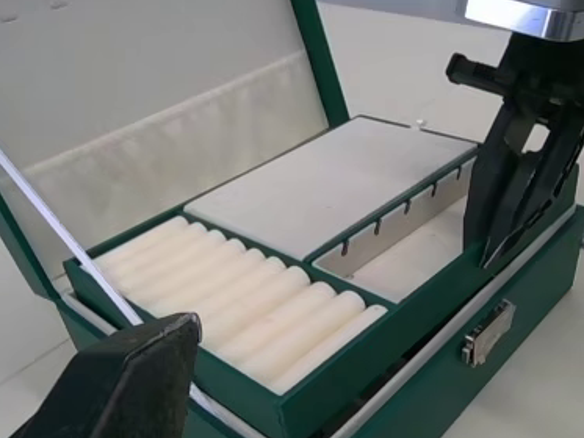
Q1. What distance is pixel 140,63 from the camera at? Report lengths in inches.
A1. around 13.1 in

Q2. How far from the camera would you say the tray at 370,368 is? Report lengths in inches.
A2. around 8.6 in

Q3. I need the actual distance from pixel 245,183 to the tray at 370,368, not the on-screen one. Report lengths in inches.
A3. around 5.9 in

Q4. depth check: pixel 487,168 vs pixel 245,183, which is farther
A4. pixel 245,183

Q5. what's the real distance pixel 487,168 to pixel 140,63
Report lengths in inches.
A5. around 7.3 in

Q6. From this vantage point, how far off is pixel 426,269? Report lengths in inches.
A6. around 10.6 in

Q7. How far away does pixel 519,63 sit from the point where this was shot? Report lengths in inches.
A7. around 9.4 in

